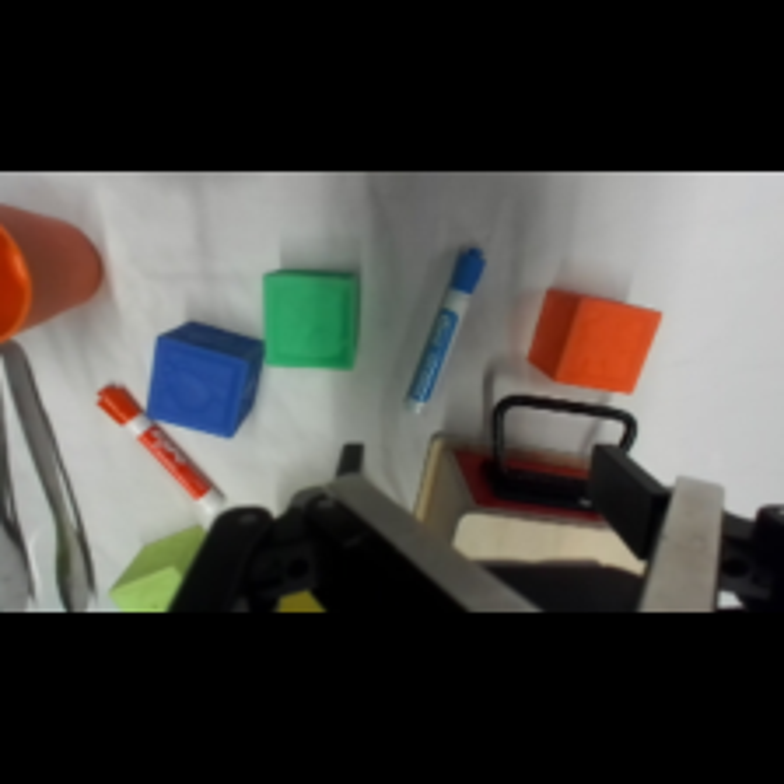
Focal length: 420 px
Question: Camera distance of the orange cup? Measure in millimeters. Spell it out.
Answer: two hundred twenty-nine millimetres

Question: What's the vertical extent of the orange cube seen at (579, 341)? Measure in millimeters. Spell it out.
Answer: fifty-two millimetres

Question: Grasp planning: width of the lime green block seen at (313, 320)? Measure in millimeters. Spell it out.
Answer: fifty-four millimetres

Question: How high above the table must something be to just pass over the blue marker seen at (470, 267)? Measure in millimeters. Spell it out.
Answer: sixteen millimetres

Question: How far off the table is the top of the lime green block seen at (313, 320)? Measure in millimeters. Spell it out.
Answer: fifty-one millimetres

